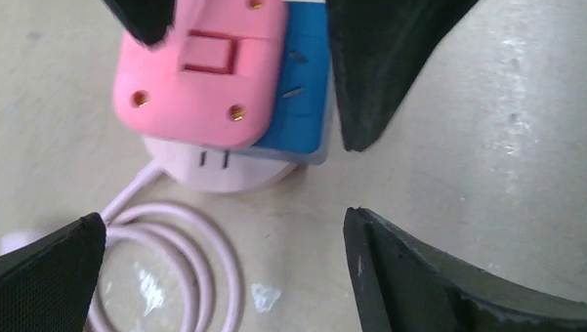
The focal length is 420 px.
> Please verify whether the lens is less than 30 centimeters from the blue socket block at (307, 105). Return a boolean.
True
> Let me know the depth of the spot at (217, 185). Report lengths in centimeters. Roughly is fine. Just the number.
22
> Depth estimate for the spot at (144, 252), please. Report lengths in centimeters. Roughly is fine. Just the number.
25
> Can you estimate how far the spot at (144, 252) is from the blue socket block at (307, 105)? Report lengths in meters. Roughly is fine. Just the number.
0.15
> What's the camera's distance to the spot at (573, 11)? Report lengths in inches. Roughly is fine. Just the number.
9
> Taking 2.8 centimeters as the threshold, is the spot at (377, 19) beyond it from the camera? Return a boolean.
True
